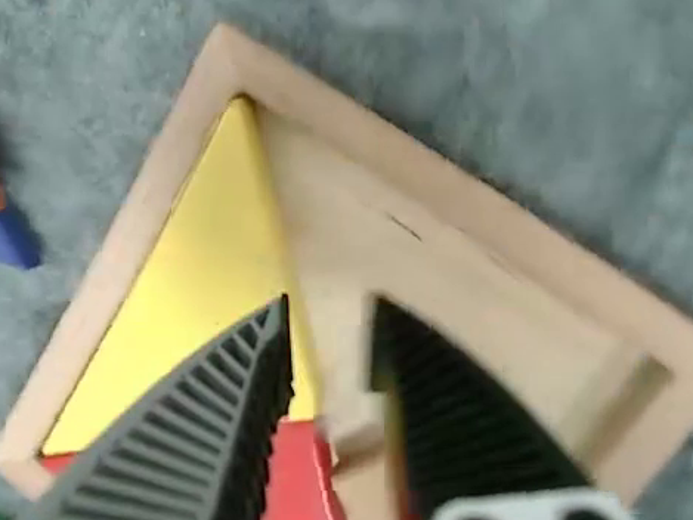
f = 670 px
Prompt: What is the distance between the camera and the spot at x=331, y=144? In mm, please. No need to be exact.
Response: 125 mm

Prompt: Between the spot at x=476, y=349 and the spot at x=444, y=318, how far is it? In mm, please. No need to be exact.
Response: 9 mm

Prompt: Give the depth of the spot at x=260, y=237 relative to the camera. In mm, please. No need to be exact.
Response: 131 mm

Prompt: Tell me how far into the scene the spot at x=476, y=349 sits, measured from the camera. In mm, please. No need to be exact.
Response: 133 mm

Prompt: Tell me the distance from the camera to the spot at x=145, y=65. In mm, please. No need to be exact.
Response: 137 mm

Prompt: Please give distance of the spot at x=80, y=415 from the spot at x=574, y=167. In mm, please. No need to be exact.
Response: 113 mm

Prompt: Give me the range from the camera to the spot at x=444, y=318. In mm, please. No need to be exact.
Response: 132 mm

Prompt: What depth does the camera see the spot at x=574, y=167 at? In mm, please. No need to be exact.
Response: 126 mm

